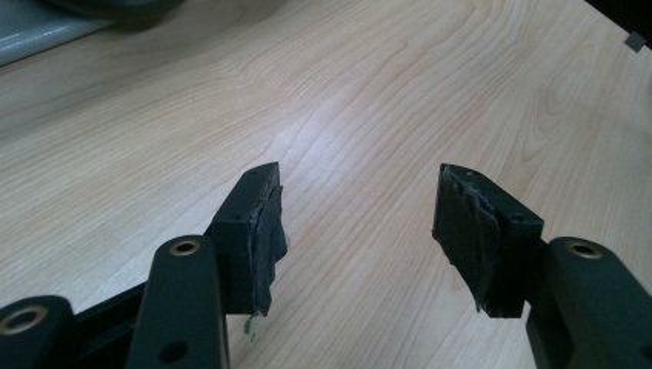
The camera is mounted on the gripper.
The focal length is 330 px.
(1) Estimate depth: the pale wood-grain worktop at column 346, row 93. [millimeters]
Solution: Roughly 226 mm
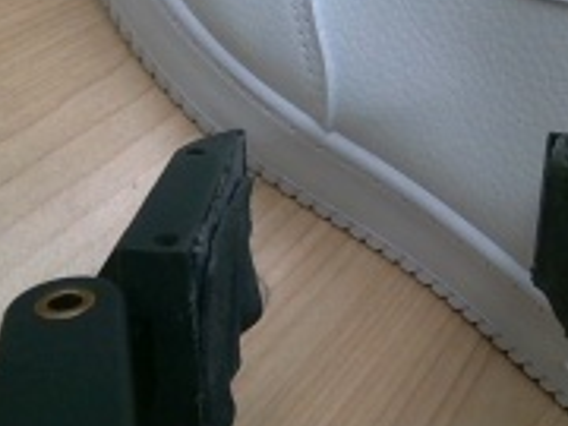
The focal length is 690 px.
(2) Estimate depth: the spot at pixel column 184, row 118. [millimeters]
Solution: Roughly 177 mm
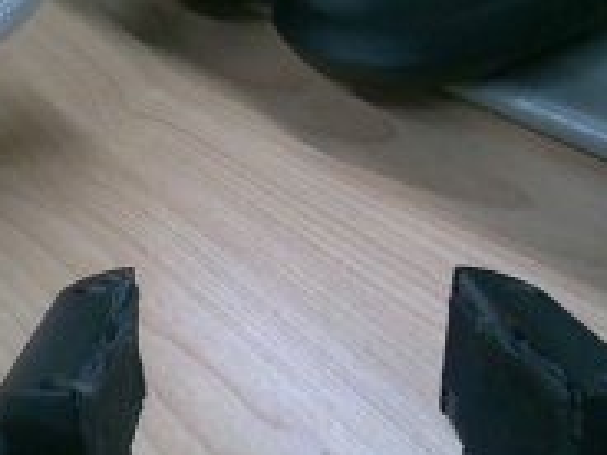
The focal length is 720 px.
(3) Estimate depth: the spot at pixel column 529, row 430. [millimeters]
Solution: Roughly 77 mm
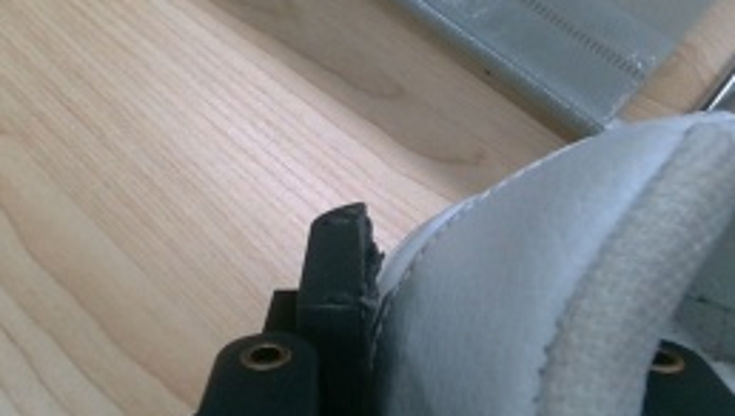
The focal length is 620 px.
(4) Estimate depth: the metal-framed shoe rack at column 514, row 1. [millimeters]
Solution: Roughly 207 mm
